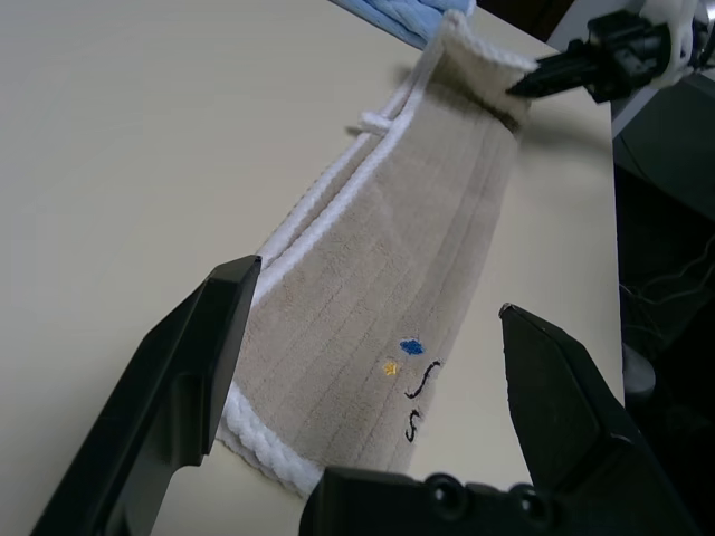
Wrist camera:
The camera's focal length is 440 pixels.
* **the point at column 644, row 47 camera distance:** 368 mm.
* **closer to camera (the point at column 420, row 230 vs the point at column 277, row 413):** The point at column 277, row 413.
* **spatial distance the point at column 277, row 413 to the long beige terry towel located at column 425, row 258:** 141 mm.
* **Distance (the point at column 260, row 323, the point at column 420, row 230):** 135 mm.
